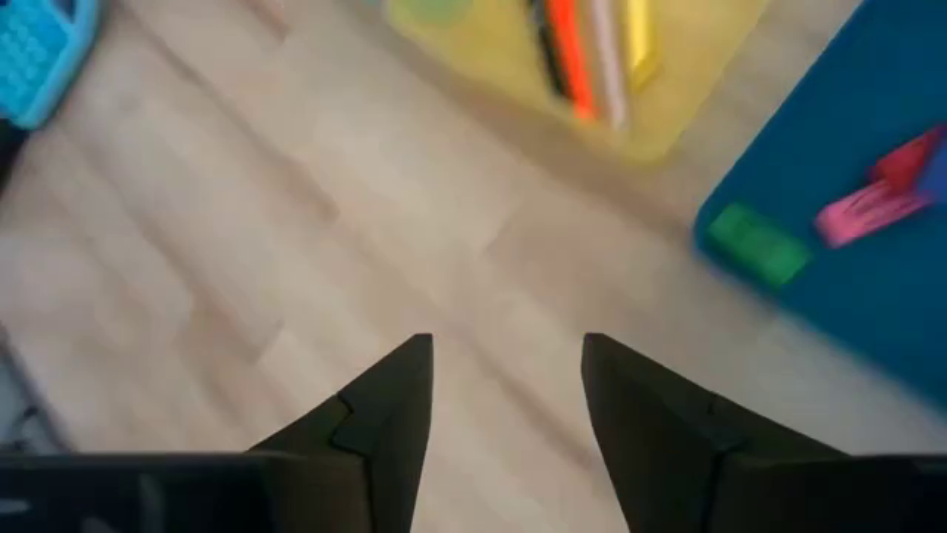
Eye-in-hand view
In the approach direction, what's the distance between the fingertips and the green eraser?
About 15.3 centimeters, forward only.
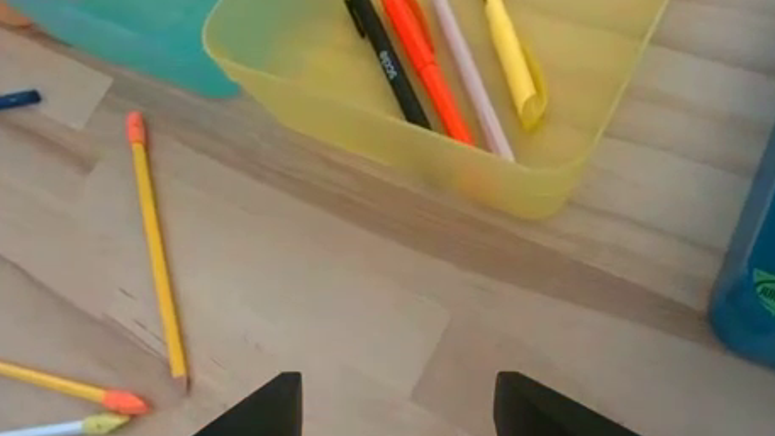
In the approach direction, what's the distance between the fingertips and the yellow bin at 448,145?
About 12.2 centimeters, forward only.
